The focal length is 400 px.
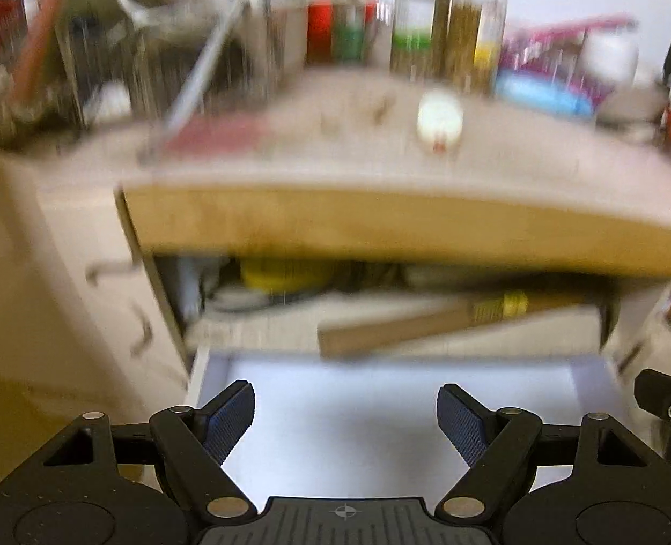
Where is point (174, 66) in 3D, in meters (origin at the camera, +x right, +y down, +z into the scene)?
(-0.122, -0.158, 0.257)

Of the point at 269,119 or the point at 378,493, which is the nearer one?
the point at 269,119

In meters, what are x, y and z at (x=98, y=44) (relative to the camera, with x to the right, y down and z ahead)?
(-0.184, -0.180, 0.232)

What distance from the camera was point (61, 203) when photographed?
0.22 metres

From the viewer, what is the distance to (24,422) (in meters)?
0.43

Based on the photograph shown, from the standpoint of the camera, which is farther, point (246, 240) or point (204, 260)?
point (204, 260)

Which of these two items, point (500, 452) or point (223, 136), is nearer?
point (500, 452)

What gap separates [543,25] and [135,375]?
705mm

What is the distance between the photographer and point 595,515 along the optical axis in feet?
0.15

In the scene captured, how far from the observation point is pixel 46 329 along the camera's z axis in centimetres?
32.9

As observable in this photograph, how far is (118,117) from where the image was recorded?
10.92 inches

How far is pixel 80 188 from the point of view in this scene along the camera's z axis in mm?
214

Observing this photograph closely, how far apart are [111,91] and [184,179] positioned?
144 mm

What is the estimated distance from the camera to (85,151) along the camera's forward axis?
25.0 cm

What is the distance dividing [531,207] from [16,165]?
36.6 cm

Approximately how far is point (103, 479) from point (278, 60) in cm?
35.4

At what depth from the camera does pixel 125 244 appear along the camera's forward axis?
0.24 m

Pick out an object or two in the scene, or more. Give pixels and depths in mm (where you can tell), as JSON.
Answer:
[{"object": "white drawer", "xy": [219, 376]}, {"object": "wooden counter", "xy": [402, 221], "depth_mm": 231}, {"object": "brown cardboard roll", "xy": [434, 320], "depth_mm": 334}]
